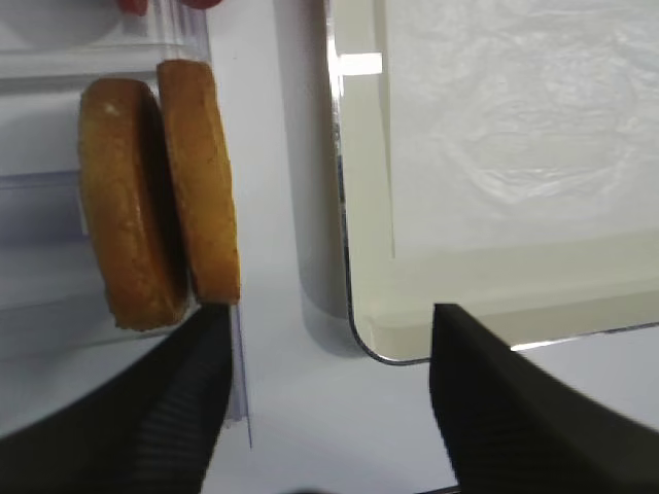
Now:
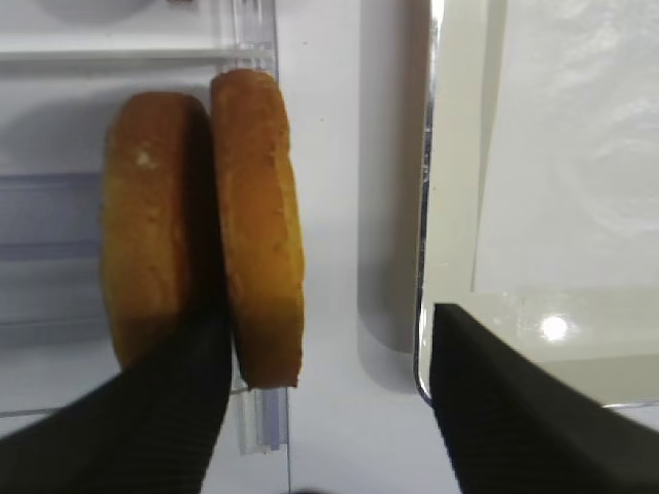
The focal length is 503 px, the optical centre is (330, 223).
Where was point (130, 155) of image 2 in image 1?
[100, 106]
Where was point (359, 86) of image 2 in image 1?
[281, 90]
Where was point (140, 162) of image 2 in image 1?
[108, 110]
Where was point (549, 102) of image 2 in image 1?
[430, 95]
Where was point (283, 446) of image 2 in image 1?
[244, 417]
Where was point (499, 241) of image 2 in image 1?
[409, 210]
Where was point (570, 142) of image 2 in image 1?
[452, 125]
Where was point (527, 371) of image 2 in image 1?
on the gripper
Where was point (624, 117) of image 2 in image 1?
[490, 104]
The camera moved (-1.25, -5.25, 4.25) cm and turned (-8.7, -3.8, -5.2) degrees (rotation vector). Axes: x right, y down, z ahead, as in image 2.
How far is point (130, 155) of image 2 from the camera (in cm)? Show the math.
Same point in image 1: (100, 106)
Lens distortion: small
With the camera's turn undone = (100, 106) rotated by (8.7, 3.8, 5.2) degrees = (144, 7)
Shift in y = 7 - 155 = -148 px
Pixels from centre = 7 - 223 = -216 px
Depth = (focal length × move down - pixels from centre × move ahead) / shift = (503 × (-5.25) - (-216) × 4.25) / (-148) = (-2640.75 - (-918)) / (-148) = -1722.75 / (-148) = 11.6 cm
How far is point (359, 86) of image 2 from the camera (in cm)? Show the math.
Same point in image 1: (281, 90)
Lens distortion: small
With the camera's turn undone = (281, 90) rotated by (8.7, 3.8, 5.2) degrees = (329, 2)
Shift in y = 2 - 86 = -84 px
Pixels from centre = 2 - 223 = -221 px
Depth = (focal length × move down - pixels from centre × move ahead) / shift = (503 × (-5.25) - (-221) × 4.25) / (-84) = (-2640.75 - (-939.25)) / (-84) = -1701.5 / (-84) = 20.3 cm
